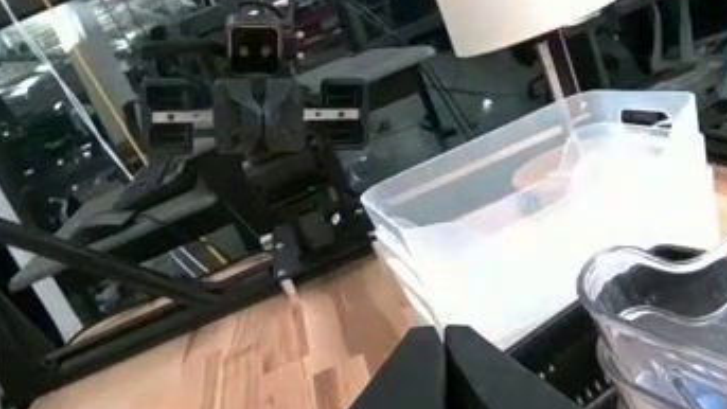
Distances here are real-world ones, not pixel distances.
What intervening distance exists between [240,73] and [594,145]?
11.95 inches

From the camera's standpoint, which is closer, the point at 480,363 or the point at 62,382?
the point at 480,363

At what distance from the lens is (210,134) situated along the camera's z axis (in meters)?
0.590

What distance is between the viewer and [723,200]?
1.791 feet

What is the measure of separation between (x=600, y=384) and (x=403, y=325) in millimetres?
260

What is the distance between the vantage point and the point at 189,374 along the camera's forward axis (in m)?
0.653

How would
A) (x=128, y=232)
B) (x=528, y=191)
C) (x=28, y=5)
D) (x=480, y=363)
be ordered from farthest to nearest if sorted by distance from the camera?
1. (x=28, y=5)
2. (x=128, y=232)
3. (x=528, y=191)
4. (x=480, y=363)

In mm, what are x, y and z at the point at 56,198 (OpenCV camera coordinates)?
(-1740, -33, 3899)

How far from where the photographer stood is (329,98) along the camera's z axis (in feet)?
2.049

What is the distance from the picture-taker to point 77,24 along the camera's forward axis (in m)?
3.732

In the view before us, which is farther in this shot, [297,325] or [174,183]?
[174,183]

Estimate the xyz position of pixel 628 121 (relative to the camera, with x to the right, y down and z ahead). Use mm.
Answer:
(188, -58, 478)

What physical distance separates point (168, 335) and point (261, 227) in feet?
1.325

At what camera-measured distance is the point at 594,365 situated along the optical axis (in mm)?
322

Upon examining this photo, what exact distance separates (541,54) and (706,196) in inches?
10.17

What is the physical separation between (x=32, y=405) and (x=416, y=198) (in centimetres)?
51.6

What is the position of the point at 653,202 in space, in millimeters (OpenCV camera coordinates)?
(182, -1, 419)

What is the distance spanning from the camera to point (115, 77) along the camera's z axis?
3821mm

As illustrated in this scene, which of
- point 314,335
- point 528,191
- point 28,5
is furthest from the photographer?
point 28,5

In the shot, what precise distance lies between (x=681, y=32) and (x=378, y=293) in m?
2.786

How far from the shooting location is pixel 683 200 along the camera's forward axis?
41.8 centimetres

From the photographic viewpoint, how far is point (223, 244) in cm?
116.9

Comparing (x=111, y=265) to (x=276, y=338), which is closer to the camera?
(x=276, y=338)
